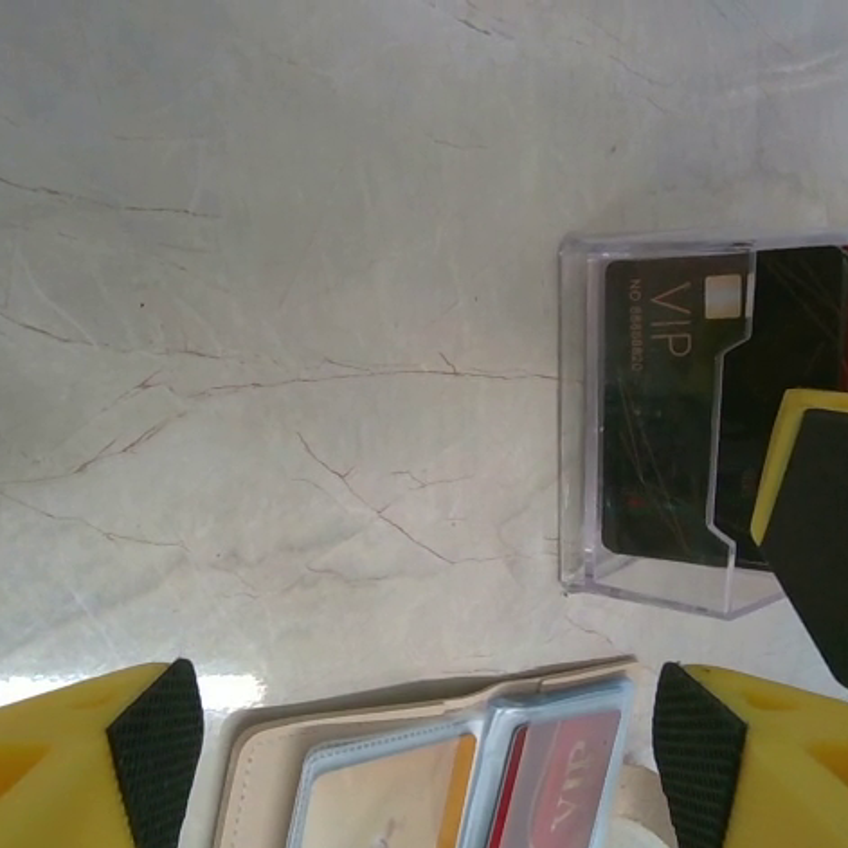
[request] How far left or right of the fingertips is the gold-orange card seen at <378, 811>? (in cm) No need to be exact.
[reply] Left by 1 cm.
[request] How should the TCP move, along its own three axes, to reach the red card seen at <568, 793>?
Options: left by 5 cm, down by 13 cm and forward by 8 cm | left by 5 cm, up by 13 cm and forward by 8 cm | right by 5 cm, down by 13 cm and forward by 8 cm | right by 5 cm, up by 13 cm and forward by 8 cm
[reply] right by 5 cm, down by 13 cm and forward by 8 cm
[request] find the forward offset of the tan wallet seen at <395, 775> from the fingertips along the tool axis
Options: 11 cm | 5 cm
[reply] 5 cm
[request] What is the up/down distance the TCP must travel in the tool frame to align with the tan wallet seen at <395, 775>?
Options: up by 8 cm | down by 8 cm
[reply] down by 8 cm
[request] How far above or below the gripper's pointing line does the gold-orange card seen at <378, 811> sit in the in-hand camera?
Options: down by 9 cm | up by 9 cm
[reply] down by 9 cm
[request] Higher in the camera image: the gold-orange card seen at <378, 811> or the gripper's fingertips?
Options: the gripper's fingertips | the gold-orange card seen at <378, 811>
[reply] the gripper's fingertips
